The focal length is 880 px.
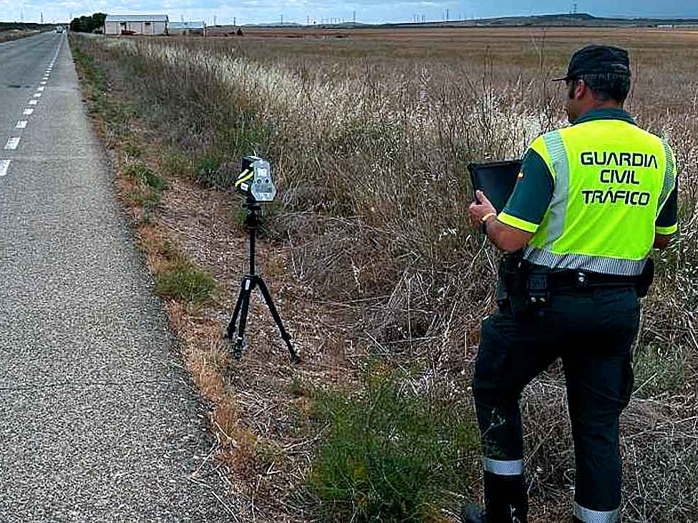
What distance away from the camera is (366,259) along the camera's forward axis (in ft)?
22.4

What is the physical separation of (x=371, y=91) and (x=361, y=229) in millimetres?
3787

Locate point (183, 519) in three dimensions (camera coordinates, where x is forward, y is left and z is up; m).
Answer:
(3.36, 0.64, -0.99)

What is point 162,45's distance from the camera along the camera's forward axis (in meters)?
32.1

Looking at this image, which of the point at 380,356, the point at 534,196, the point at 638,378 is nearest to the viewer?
the point at 534,196

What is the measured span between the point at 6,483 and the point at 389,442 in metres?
1.56

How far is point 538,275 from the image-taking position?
3.05 meters

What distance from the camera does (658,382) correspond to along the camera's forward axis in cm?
441

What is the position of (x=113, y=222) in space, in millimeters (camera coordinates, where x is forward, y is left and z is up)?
(8313, 2246, 376)

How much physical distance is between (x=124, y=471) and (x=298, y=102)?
8438 mm

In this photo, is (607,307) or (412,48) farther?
(412,48)

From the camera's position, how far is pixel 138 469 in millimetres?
3716

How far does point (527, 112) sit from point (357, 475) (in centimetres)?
622

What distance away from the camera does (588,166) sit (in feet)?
9.59

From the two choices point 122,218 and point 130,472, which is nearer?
point 130,472

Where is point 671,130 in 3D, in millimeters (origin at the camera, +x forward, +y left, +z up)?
(7326, -2642, 1073)

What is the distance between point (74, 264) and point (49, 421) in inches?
116

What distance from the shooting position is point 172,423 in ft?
13.6

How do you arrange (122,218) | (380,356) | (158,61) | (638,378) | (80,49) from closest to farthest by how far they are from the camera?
(638,378), (380,356), (122,218), (158,61), (80,49)

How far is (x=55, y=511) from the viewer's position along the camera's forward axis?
3.35m

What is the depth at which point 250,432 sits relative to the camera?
13.6 feet

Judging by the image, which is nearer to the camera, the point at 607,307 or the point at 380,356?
the point at 607,307

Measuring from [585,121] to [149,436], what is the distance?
93.2 inches
